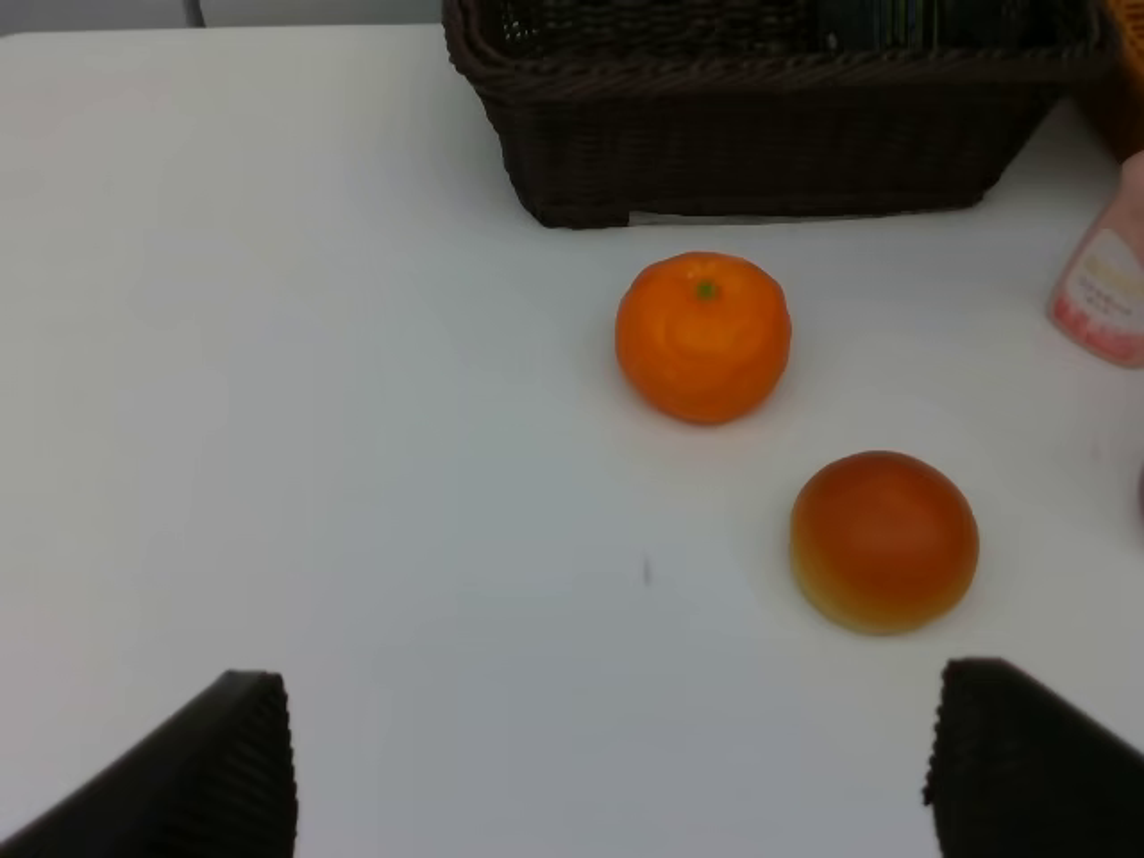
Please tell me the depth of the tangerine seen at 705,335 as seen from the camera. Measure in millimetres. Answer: 412
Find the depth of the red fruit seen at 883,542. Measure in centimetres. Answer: 35.5
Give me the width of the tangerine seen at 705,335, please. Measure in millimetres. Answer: 68
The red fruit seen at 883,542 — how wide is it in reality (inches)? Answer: 2.4
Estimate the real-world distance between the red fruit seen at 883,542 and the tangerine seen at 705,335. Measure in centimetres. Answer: 10.6
